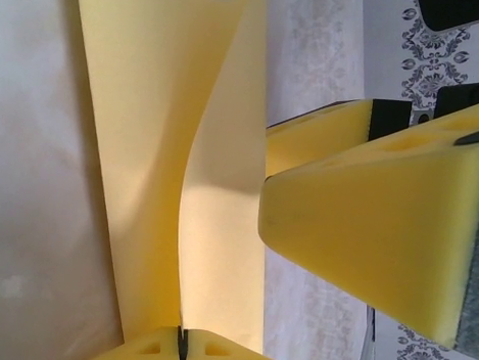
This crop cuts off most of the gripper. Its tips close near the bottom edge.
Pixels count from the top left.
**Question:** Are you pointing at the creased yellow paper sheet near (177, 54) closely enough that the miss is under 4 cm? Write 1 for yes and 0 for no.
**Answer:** 0

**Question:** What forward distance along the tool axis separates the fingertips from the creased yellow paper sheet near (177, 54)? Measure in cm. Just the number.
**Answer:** 3.7

